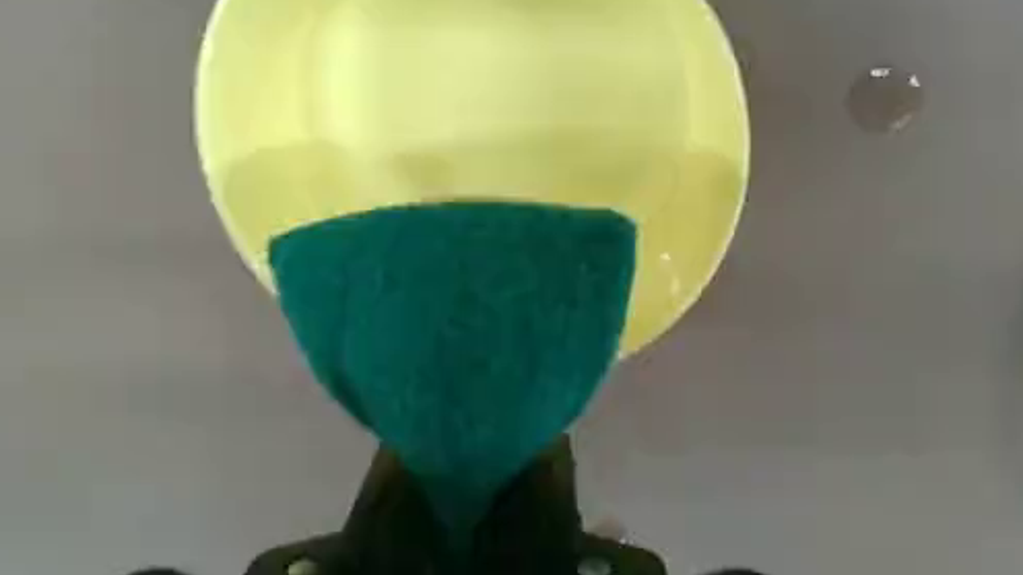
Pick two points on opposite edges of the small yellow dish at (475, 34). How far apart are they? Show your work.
Physical span ~ 11.3 cm
Opposite edges: (204, 43), (748, 142)
Span in the image = sqrt((748 - 204)**2 + (142 - 43)**2) = 553 px
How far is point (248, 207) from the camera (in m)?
0.187
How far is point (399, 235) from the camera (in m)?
0.140
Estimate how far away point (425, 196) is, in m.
0.218
